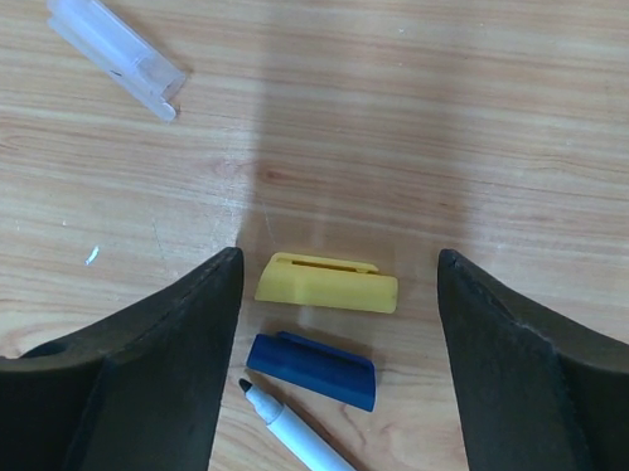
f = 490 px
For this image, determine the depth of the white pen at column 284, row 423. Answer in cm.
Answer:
15.5 cm
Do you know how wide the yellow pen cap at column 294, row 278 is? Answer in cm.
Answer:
1.5 cm
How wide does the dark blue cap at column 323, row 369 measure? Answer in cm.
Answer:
1.3 cm
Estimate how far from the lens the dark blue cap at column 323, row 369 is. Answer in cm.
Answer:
15.0 cm
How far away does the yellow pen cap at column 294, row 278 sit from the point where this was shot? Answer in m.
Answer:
0.145 m
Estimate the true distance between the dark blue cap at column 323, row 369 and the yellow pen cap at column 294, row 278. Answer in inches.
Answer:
1.2 in
